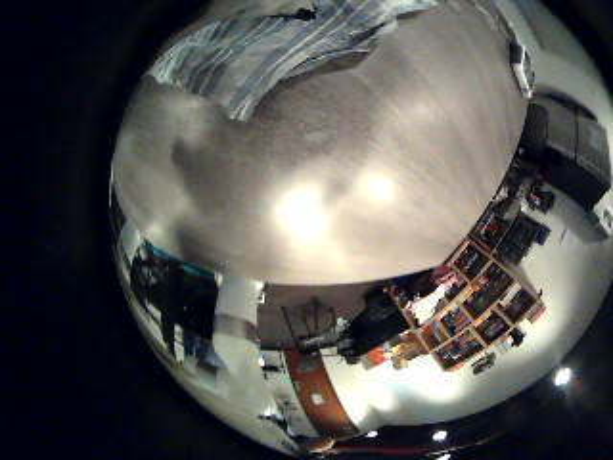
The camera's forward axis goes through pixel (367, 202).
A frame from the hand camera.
The scene depth at the spot at x=309, y=275 is 0.215 m.
Comparing the spot at x=272, y=194 and the spot at x=426, y=242, the smaller distance from the camera belongs to the spot at x=272, y=194.
The camera is separated from the spot at x=470, y=184 by 0.290 m.
distance from the spot at x=272, y=194 to the spot at x=426, y=242 is roughly 0.315 m
The depth of the spot at x=470, y=278 is 1.365 m.
The direct distance between the spot at x=263, y=163 and the spot at x=470, y=184 works out to 0.382 m.
